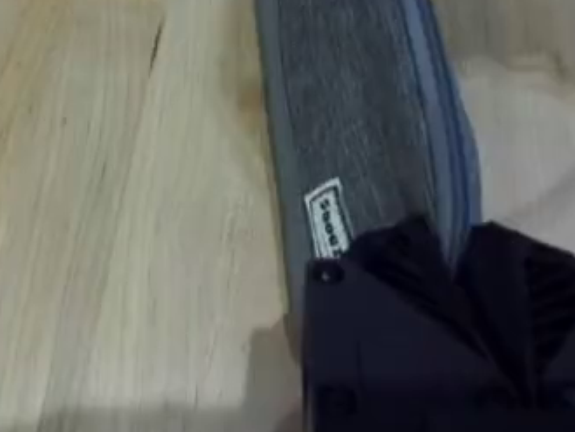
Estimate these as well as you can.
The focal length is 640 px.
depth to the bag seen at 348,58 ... 22.1 centimetres
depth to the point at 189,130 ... 29.9 centimetres
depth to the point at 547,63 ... 33.4 centimetres
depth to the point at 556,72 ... 33.3 centimetres
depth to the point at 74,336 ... 26.0 centimetres
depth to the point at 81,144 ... 29.1 centimetres
